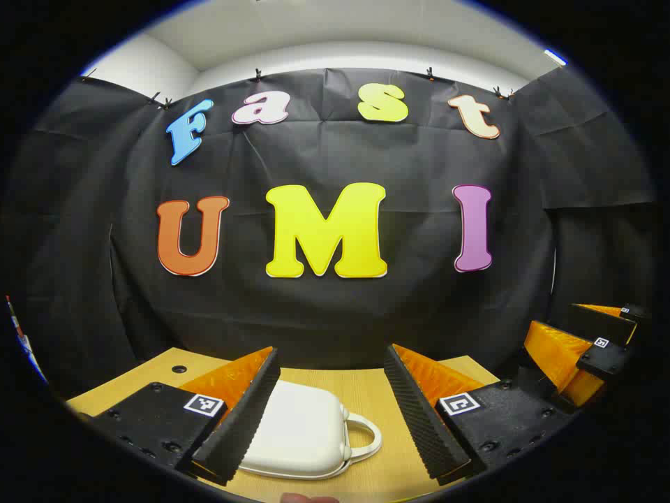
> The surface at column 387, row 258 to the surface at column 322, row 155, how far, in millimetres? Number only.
408
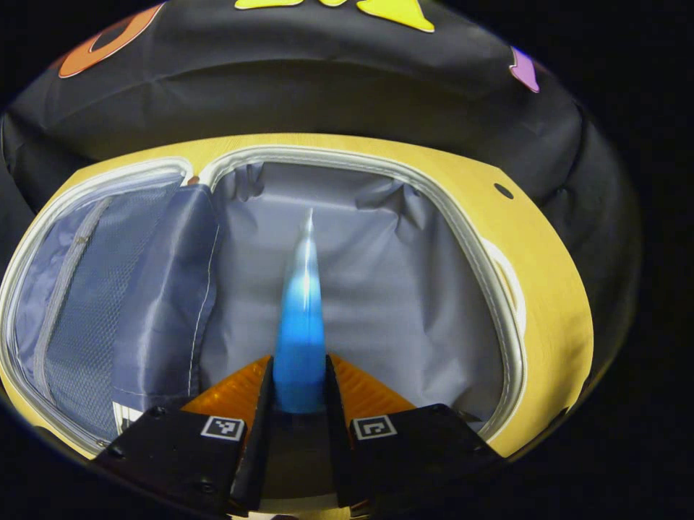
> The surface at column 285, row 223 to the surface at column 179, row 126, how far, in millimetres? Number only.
344
